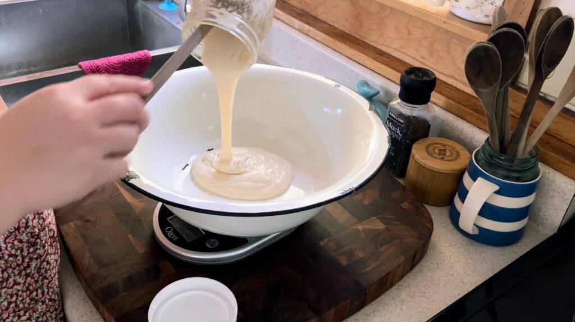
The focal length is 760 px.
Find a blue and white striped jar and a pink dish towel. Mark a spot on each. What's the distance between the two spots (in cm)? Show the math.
Blue and white striped jar: pixel (492, 206), depth ≈ 106.1 cm
Pink dish towel: pixel (119, 64), depth ≈ 139.4 cm
Offset in the image plane ≈ 64.3 cm
Depth offset = 139.4 − 106.1 = 33.3 cm
Distance = √(offset in the image plane² + depth offset²) = √(64.3² + 33.3²) = 72.4 cm
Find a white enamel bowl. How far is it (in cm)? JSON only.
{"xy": [267, 125], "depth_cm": 122.0}
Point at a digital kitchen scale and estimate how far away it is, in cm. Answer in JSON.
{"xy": [204, 240], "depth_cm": 102.4}
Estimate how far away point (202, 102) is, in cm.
118.0
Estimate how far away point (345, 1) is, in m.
1.385
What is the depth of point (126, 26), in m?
1.805
